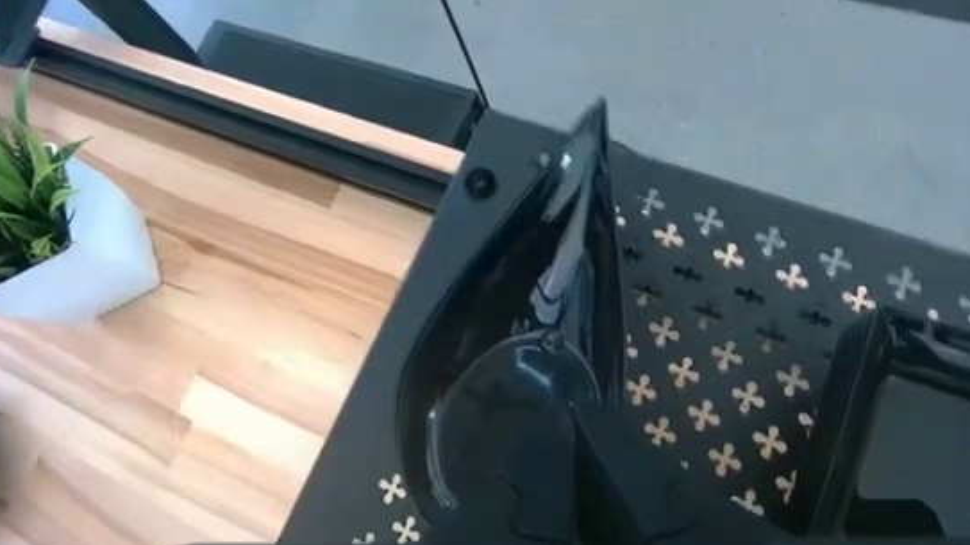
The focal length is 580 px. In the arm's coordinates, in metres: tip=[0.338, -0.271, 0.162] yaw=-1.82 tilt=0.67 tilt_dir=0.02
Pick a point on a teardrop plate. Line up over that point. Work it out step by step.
Teardrop plate: pixel (515, 356)
Where the gripper would land: (616, 463)
Error right in the image ≈ -0.017 m
Error up in the image ≈ 0.019 m
Image right, in the arm's axes = (cos(yaw), sin(yaw)) = (cos(-1.82), sin(-1.82)) = (-0.247, -0.969)
Image up, in the arm's axes = (-sin(yaw), cos(yaw)) = (0.969, -0.247)
Move = error right × image right + error up × image up = -0.017 × (-0.247, -0.969) + 0.019 × (0.969, -0.247) = (0.023, 0.012) m
Goal = tip + move = (0.338, -0.271) + (0.023, 0.012) = (0.361, -0.259) m
Distance to move = √(0.023² + 0.012²) = 0.026 m
Lined up before the move (within 0.02 m)? 0.026 ≥ 0.02, so no
